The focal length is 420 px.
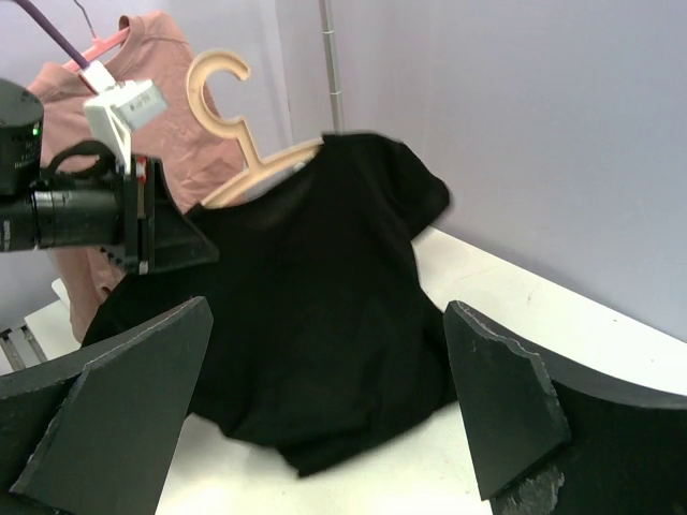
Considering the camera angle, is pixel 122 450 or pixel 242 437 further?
pixel 242 437

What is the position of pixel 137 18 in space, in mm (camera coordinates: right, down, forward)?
(-285, -339, 575)

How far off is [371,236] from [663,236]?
16.71 inches

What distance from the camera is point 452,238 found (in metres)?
0.863

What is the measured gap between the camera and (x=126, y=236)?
33.1cm

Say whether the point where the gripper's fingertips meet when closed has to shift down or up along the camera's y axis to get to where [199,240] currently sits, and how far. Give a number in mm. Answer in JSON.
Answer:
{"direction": "up", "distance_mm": 39}

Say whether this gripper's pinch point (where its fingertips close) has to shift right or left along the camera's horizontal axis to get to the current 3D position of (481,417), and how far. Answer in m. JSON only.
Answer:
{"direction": "right", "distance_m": 0.044}

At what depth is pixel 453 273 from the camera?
78.3cm

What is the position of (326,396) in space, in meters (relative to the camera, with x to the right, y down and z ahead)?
(-0.021, 0.162, 0.512)

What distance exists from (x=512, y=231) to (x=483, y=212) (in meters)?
0.064

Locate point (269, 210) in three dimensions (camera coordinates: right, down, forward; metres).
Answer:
(-0.081, -0.058, 0.461)

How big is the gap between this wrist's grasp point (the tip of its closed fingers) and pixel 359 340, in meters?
0.395

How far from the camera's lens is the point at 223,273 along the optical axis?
44.1 centimetres

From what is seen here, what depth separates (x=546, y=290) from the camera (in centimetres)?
73.5

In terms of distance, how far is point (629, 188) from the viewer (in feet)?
1.957

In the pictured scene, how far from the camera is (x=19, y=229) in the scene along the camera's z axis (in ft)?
0.954

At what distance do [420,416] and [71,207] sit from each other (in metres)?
0.456

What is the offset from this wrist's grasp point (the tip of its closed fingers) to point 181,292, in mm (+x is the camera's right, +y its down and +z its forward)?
(-151, 11, 259)

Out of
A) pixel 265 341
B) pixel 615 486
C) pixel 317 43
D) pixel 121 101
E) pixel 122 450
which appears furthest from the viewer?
pixel 317 43

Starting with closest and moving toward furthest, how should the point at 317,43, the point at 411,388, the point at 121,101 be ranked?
1. the point at 121,101
2. the point at 411,388
3. the point at 317,43

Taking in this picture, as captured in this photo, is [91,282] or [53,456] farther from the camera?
[91,282]

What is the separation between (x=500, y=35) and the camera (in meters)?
0.616

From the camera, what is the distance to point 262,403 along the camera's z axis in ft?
1.614

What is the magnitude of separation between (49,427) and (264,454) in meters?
0.522

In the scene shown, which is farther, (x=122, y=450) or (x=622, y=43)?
(x=622, y=43)

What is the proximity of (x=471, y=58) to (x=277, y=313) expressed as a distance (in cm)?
50.7

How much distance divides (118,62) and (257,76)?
0.404 meters
